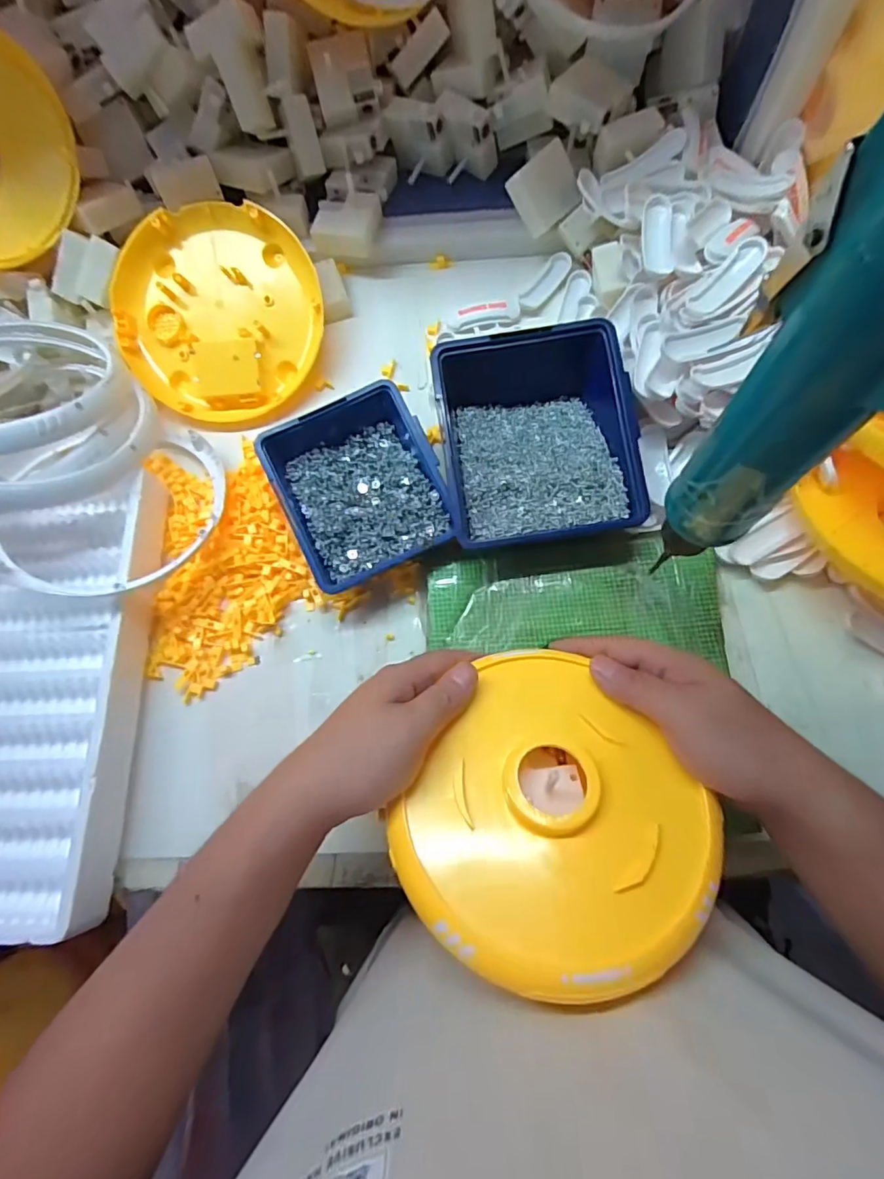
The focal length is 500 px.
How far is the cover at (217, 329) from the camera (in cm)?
46.4
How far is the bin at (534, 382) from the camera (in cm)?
40.8
